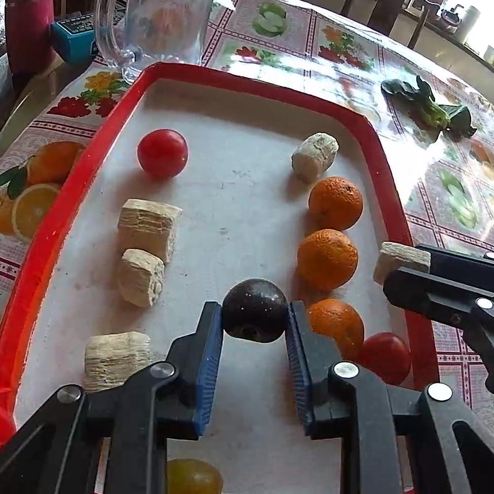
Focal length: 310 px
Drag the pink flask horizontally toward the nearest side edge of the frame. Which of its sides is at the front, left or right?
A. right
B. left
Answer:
B.
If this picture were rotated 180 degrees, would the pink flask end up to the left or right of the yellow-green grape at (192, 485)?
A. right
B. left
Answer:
A.
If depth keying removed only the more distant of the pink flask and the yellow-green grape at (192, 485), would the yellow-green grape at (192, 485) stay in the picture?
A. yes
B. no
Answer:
A.
